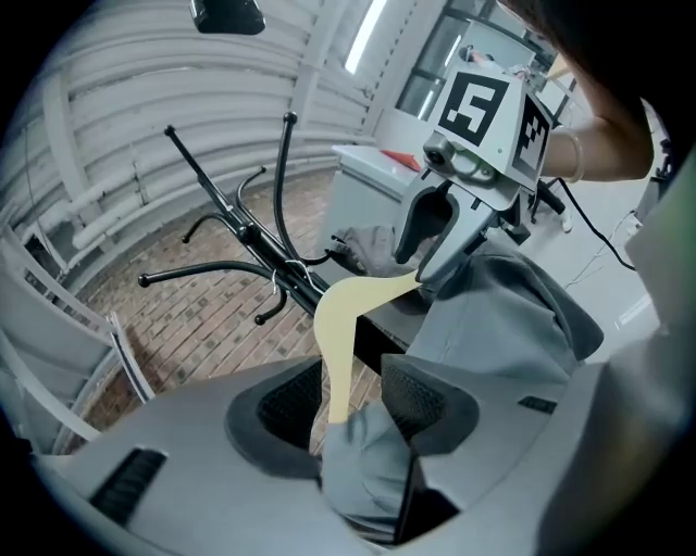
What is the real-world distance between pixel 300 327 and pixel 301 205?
0.988m

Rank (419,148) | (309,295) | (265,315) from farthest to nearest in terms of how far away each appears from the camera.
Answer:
(419,148)
(265,315)
(309,295)

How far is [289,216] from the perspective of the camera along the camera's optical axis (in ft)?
3.641

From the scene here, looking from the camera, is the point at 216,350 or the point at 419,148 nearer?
the point at 216,350

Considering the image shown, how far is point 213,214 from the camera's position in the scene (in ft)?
0.929

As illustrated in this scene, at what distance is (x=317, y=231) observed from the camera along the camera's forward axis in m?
1.104

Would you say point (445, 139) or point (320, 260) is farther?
point (320, 260)

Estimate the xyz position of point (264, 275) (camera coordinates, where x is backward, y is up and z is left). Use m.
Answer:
(-0.237, 0.002, 0.132)

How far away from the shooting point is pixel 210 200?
94.1cm

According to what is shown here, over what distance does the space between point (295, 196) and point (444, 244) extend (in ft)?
4.794

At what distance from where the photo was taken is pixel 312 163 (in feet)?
5.625

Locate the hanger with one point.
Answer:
(336, 331)

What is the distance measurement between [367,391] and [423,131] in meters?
3.666

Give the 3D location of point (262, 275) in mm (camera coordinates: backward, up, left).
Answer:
(-237, 2, 136)

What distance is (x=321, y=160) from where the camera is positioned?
180.1 centimetres

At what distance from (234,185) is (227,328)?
1.133 m

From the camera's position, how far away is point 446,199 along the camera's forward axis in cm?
14.7

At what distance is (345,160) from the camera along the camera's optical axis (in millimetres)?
366
